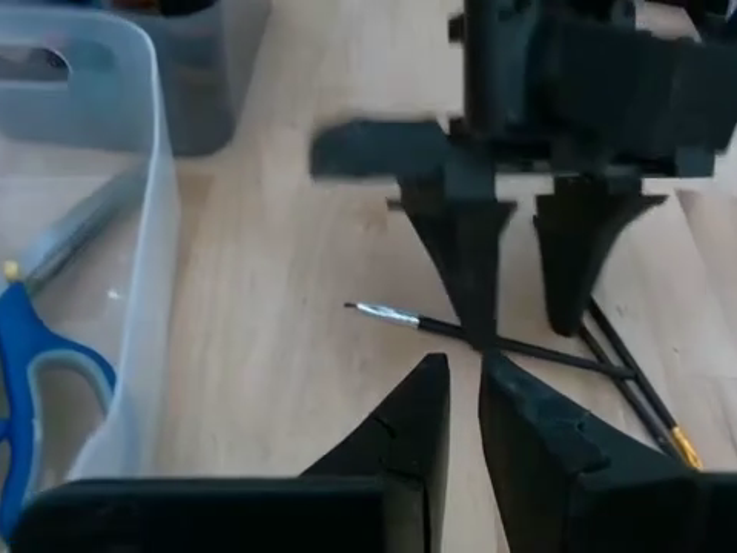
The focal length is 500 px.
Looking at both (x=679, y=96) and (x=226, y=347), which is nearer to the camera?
(x=679, y=96)

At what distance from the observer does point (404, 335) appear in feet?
0.769

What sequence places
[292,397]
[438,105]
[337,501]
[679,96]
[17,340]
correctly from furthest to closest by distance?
[438,105], [292,397], [17,340], [679,96], [337,501]

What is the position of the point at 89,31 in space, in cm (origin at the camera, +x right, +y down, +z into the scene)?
(-11.1, -9.8, 20.9)

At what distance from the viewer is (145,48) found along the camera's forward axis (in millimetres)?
213

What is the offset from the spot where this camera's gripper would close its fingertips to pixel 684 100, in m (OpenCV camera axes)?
(0.074, -0.073, 0.033)

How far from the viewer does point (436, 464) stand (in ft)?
0.211

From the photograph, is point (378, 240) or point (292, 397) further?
point (378, 240)

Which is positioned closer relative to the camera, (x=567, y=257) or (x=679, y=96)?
(x=679, y=96)

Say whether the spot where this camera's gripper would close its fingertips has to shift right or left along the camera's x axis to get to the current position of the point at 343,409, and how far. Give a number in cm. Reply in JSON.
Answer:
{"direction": "left", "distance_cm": 3.1}

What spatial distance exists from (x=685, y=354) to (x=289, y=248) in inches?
8.31

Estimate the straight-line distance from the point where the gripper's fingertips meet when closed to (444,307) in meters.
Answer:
0.138

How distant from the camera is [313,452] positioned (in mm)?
203

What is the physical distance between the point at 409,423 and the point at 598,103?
5.23 inches

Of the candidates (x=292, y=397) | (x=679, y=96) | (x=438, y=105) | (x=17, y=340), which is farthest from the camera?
(x=438, y=105)

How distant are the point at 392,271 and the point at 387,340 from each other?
0.128ft

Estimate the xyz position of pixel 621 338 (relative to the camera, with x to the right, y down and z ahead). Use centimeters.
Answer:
(12.8, 3.1, 24.0)

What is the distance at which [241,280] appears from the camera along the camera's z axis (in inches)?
9.60

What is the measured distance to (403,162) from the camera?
161mm

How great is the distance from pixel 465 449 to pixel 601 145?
0.132 meters

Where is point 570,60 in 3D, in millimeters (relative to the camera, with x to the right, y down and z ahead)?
(67, -71, 158)

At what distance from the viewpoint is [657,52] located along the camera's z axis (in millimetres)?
138

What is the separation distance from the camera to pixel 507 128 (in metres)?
0.174

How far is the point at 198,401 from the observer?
21.1cm

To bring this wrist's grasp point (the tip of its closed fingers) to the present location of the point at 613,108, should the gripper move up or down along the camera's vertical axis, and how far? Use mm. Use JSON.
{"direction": "up", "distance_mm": 74}

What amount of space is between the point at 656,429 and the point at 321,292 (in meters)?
0.169

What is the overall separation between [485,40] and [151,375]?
179 mm
